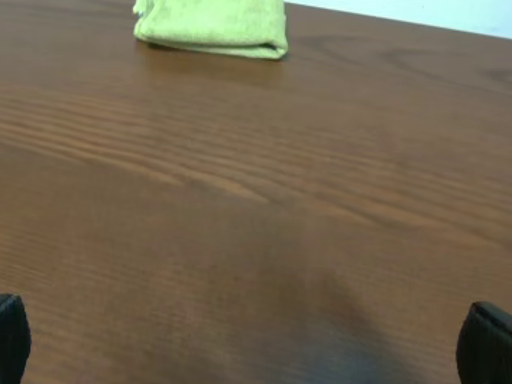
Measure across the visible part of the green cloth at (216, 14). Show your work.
Physical size ≈ 15.4 cm
Endpoints: (135, 3), (283, 23)
Size in the image = √((283 - 135)² + (23 - 3)²) = 149 px
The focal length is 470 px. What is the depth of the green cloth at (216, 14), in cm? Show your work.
Distance from the camera = focal length × physical size / size in the image = 470 × 15.4 / 149 = 48.6 cm
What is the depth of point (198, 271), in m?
0.279
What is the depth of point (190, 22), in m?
0.465
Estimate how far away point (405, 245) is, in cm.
30.6
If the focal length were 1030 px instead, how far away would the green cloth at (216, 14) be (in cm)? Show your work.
Distance from the camera = focal length × physical size / size in the image = 1030 × 15.4 / 149 = 106.5 cm
